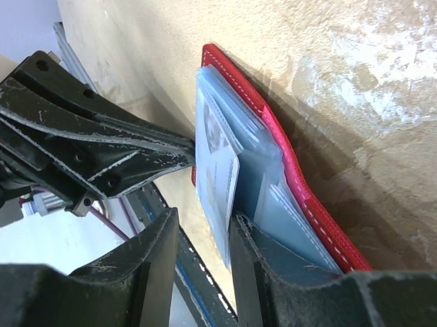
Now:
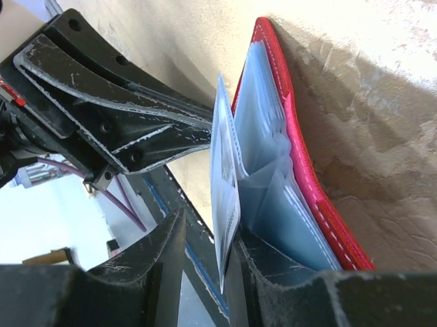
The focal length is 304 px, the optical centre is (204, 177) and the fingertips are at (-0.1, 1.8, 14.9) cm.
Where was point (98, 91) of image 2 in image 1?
[65, 125]
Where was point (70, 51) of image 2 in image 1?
[38, 91]
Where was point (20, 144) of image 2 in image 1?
[7, 176]
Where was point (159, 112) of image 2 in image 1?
[124, 140]
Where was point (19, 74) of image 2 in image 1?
out of view
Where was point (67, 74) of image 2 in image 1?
[35, 112]
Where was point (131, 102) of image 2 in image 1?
[97, 133]
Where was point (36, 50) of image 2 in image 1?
[4, 93]
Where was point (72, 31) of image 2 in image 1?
[40, 72]
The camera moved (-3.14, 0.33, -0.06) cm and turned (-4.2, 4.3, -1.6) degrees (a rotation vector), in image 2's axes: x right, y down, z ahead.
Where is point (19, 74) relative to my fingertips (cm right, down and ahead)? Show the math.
In image 1: out of view, so can't triangulate
Estimated depth ≈ 16.1 cm
Right of the camera = (x - centre x) · depth / focal length = (19 - 204) · 16.1 / 304 = -9.8 cm
Down from the camera = (y - centre y) · depth / focal length = (74 - 177) · 16.1 / 304 = -5.5 cm
Offset = (right, down, depth) - fingertips = (-9.8, -5.5, 16.1) - (-0.1, 1.8, 14.9) = (-9.7, -7.3, 1.2) cm
Would the fingertips close on that exact spot? no
